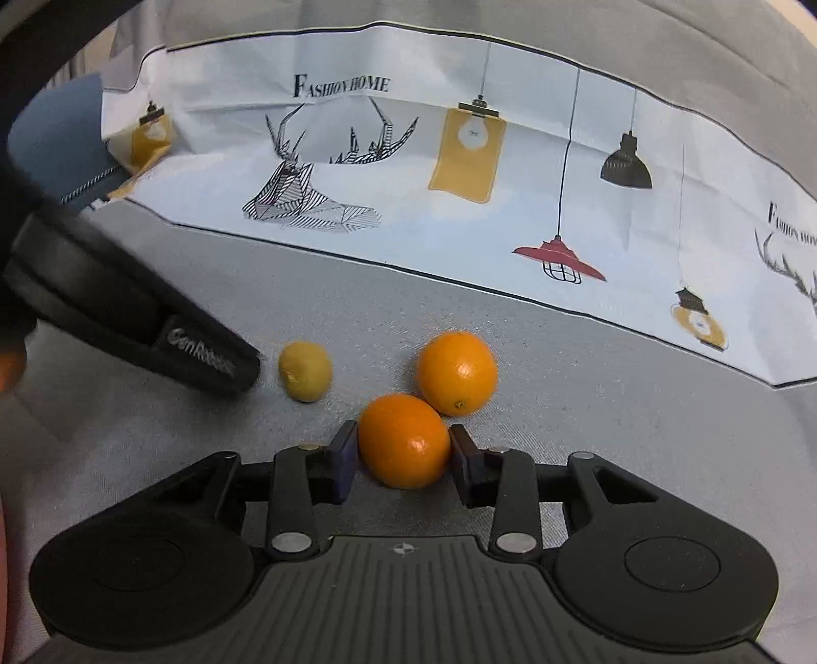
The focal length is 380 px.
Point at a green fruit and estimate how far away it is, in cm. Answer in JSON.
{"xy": [305, 365], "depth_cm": 16.8}
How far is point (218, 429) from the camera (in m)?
0.16
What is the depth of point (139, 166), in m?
0.35
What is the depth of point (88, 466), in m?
0.13
